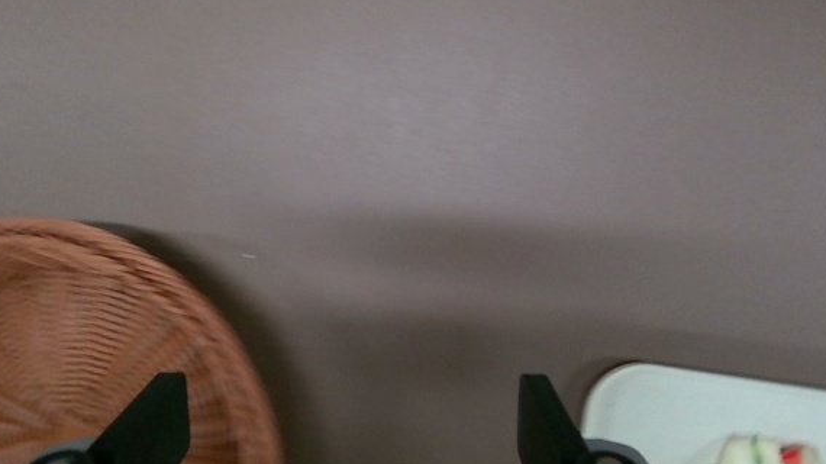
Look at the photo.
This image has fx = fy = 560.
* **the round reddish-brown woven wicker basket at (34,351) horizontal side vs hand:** left
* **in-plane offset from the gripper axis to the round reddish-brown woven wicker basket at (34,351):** 0.227 m left, 0.080 m down
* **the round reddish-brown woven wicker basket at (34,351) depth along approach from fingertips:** 0.194 m
